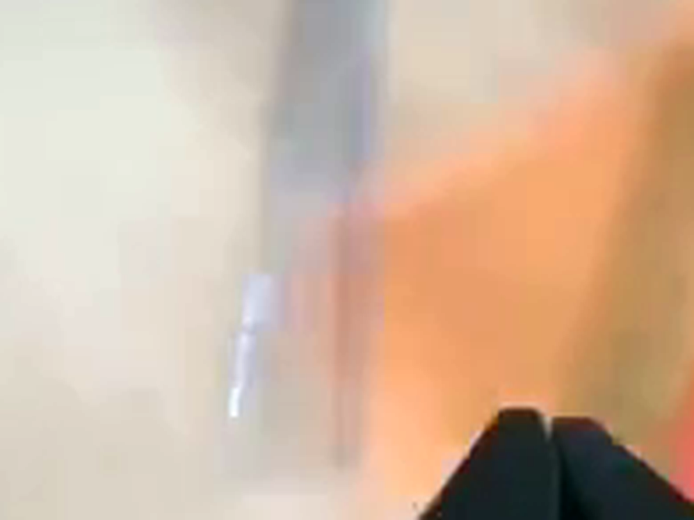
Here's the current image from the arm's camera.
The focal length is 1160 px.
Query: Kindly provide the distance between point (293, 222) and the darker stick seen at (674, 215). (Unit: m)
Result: About 0.113 m apart.
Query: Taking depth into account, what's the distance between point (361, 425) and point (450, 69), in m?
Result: I get 0.102 m.
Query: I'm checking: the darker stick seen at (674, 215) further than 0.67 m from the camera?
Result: Nope.
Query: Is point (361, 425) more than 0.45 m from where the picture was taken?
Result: Nope.
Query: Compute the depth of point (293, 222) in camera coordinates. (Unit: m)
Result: I'd say 0.308 m.
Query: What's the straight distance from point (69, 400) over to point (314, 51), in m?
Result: I get 0.112 m.
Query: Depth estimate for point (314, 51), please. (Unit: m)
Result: 0.317 m.
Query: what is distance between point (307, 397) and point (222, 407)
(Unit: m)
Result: Estimated: 0.022 m.
